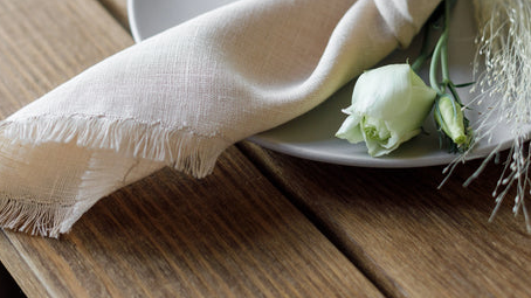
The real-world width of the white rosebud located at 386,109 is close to 0.048m.
